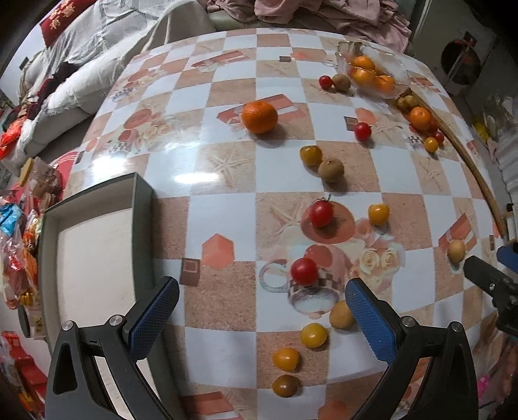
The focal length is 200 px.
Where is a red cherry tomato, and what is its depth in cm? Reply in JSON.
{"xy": [304, 271], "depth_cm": 14.7}
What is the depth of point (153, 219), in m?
0.18
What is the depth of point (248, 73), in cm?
24.3
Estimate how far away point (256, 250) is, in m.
0.17
